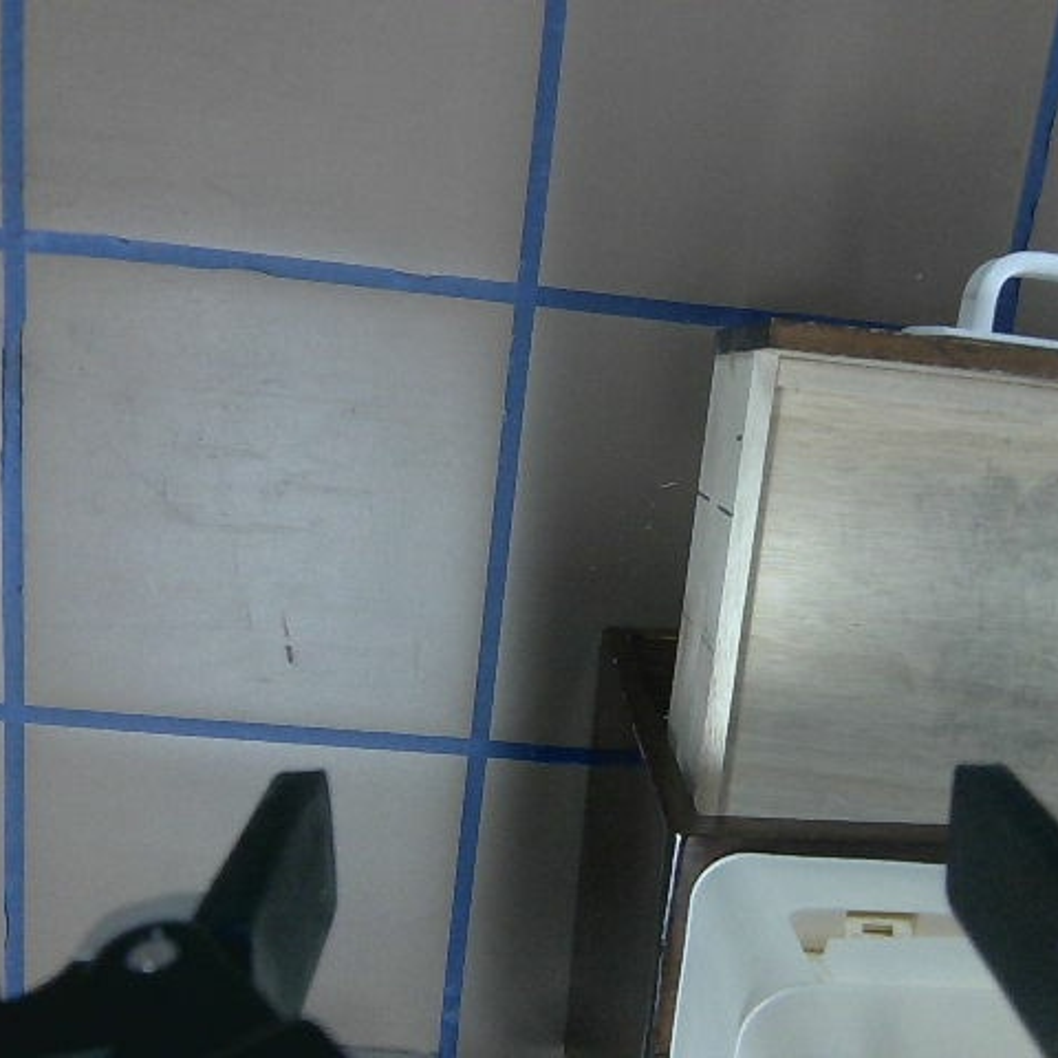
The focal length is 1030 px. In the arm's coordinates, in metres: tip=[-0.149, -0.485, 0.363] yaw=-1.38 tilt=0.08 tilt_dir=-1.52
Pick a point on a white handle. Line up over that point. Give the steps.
White handle: pixel (1041, 265)
Where the gripper would land: (547, 447)
Gap right in the picture ~ 0.168 m
Gap up in the picture ~ 0.081 m
Picture right, in the arm's axes = (cos(yaw), sin(yaw)) = (cos(-1.38), sin(-1.38)) = (0.190, -0.982)
Picture up, in the arm's axes = (-sin(yaw), cos(yaw)) = (0.982, 0.190)
Move = gap right * picture right + gap up * picture up = 0.168 * (0.190, -0.982) + 0.081 * (0.982, 0.190) = (0.111, -0.150) m
Target = tip + move = (-0.149, -0.485) + (0.111, -0.150) = (-0.038, -0.635) m
Distance to move = sqrt(0.111**2 + (-0.150)**2) = 0.187 m
Lined up before moving (within 0.02 m)? 0.187 >= 0.02, so no
